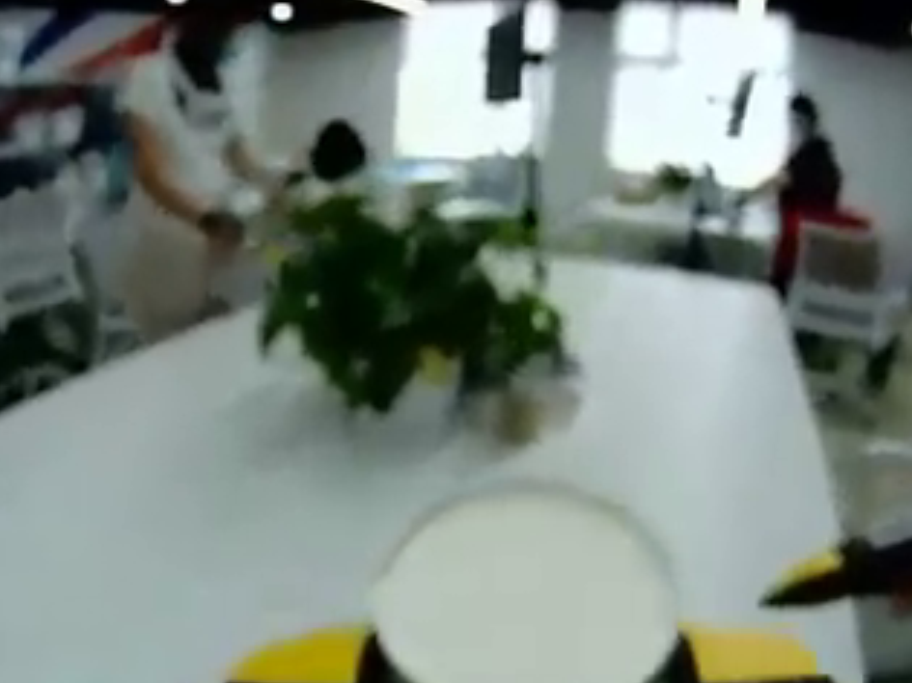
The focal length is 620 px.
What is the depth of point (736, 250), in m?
3.094
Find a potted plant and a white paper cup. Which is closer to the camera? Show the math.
Potted plant: pixel (392, 305), depth ≈ 66.6 cm
White paper cup: pixel (525, 609), depth ≈ 9.9 cm
Comparison: 9.9 < 66.6
Answer: white paper cup
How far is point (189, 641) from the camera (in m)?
0.439
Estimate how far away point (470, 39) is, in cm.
488.0
